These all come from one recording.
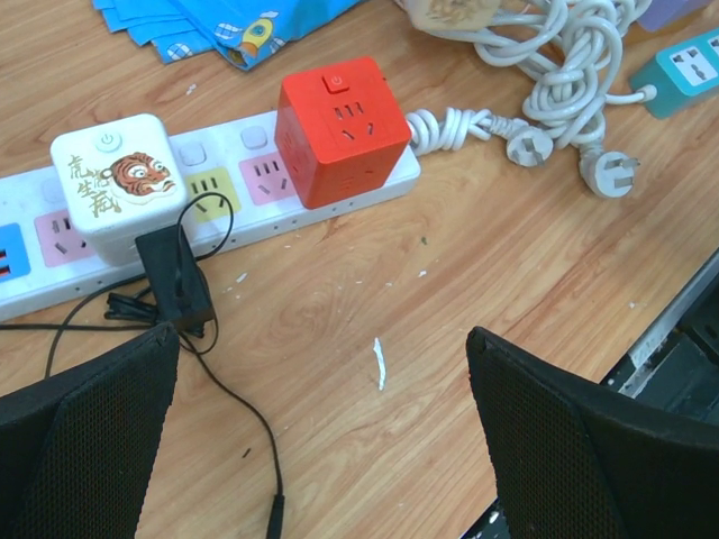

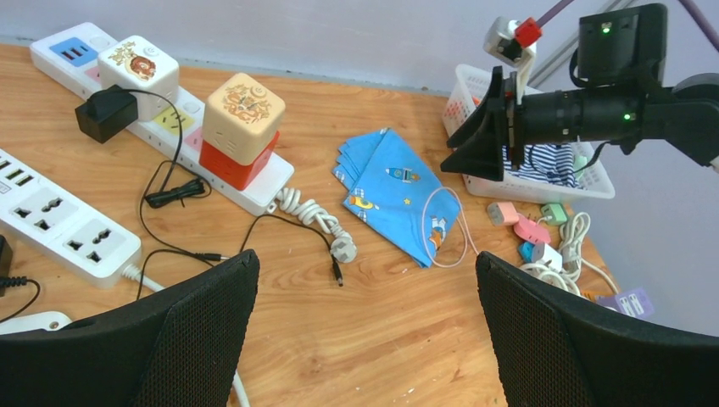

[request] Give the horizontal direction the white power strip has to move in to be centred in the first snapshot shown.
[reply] right
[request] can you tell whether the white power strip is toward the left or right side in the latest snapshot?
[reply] left
